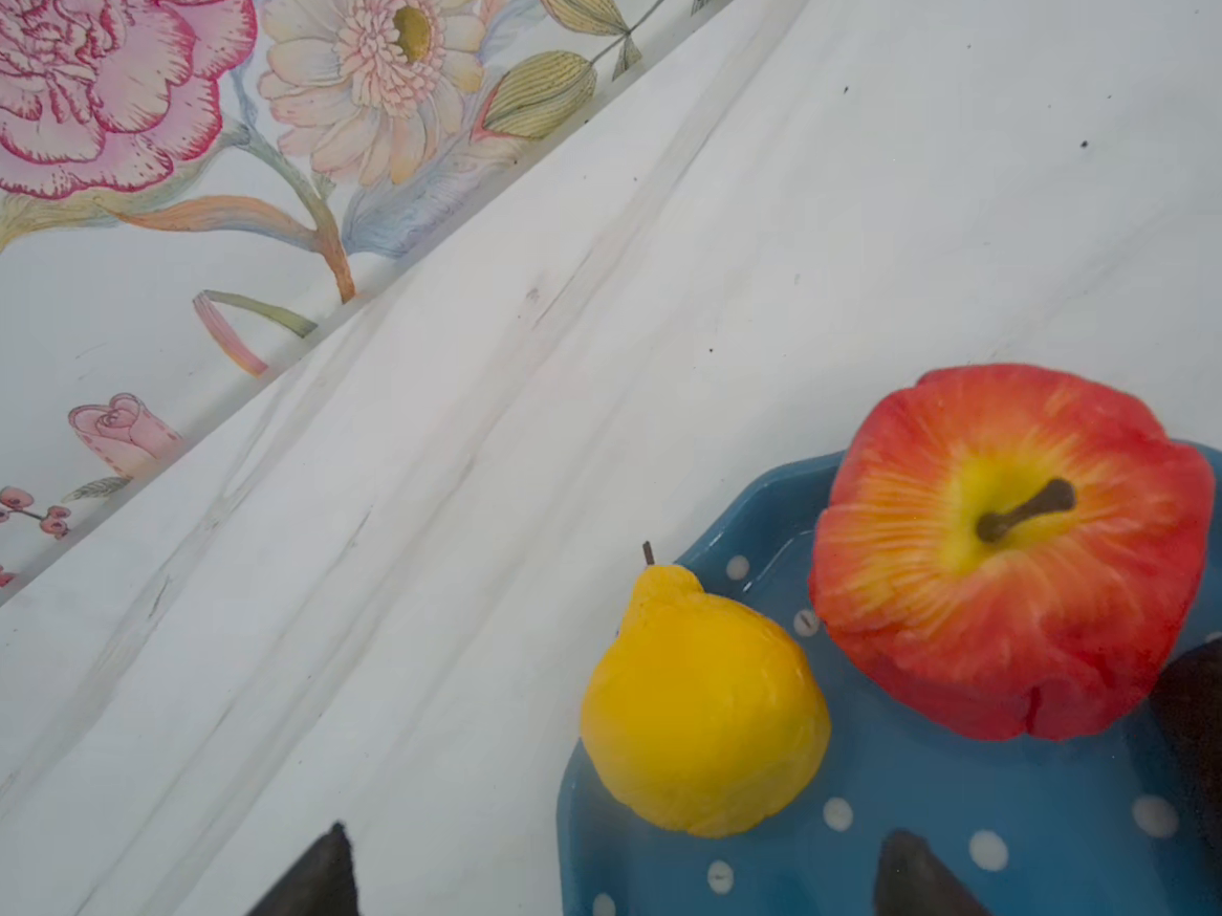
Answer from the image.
Is the small yellow fruit small enough across to fit a 2 centimetres opening?
No.
Camera-to-red-yellow apple range? [cm]
11.5 centimetres.
